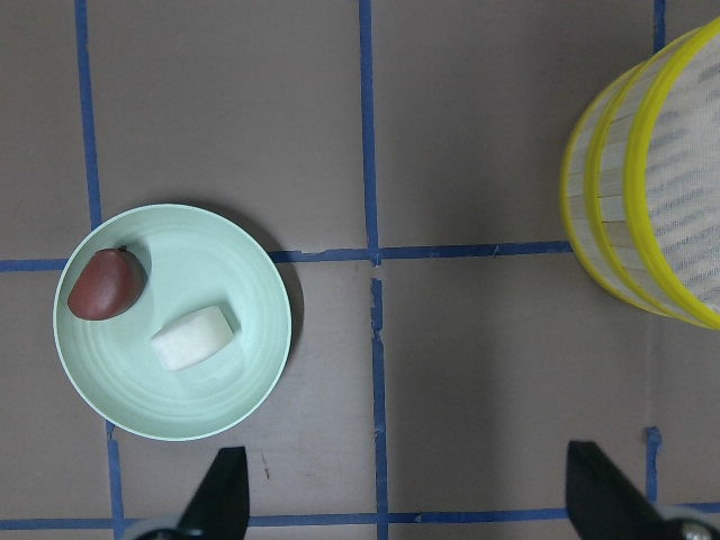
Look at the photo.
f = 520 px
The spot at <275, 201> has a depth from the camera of 45 centimeters.
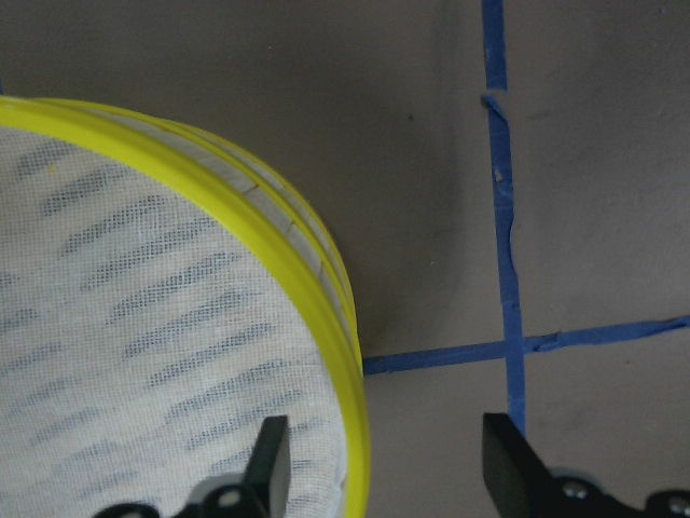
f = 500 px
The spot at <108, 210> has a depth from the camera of 16 centimeters.
